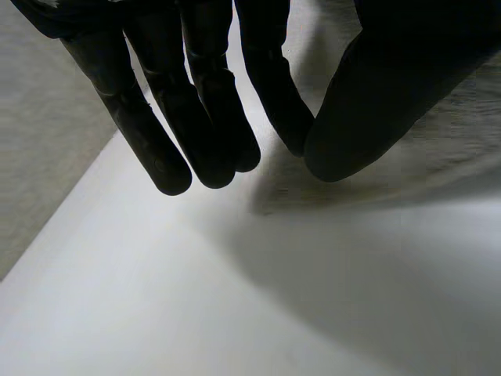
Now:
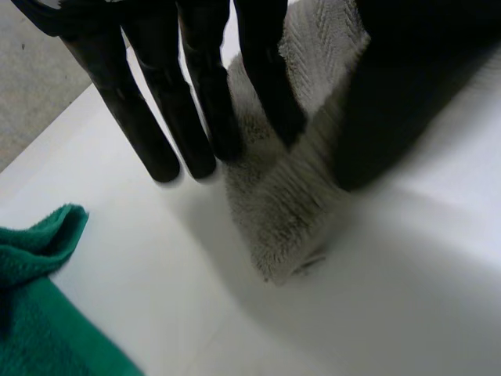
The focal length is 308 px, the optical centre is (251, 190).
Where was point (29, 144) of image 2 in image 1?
[8, 273]
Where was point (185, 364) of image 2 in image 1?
out of view
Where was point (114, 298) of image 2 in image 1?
out of view
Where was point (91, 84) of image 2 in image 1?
[66, 199]
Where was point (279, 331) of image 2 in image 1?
out of view
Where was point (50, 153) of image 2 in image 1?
[24, 292]
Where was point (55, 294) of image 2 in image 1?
out of view
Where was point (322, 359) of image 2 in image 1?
out of view
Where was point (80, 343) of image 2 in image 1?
out of view
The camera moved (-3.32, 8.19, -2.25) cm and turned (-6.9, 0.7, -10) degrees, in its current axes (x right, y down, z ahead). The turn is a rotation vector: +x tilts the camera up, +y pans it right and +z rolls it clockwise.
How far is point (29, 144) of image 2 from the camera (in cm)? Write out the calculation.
In image 1: (8, 273)
Lens distortion: small
Without the rotation = (8, 273) rotated by (6.9, -0.7, 10) degrees = (-2, 192)
Parallax in y = 192 − 144 = 48 px
Pixels from centre = 192 − 190 = 2 px
Depth = (focal length × move down − pixels from centre × move ahead) / parallax = (308 × 8.19 − 2 × (-2.25)) / 48 = (2522.52 − (-4.5)) / 48 = 2527.02 / 48 = 52.6 cm
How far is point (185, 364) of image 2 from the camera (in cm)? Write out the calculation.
In image 1: out of view, so can't triangulate
Estimated depth ≈ 13.2 cm
